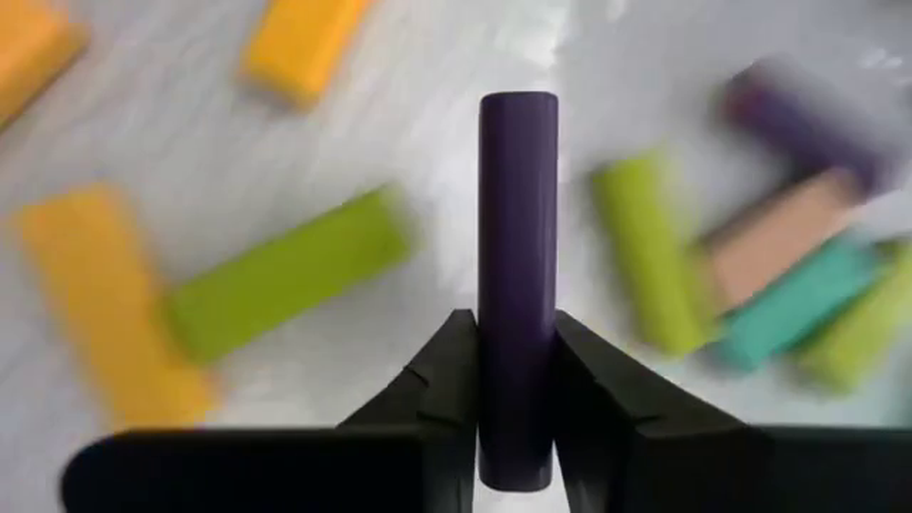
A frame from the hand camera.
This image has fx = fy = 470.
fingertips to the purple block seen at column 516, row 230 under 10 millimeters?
Nope.

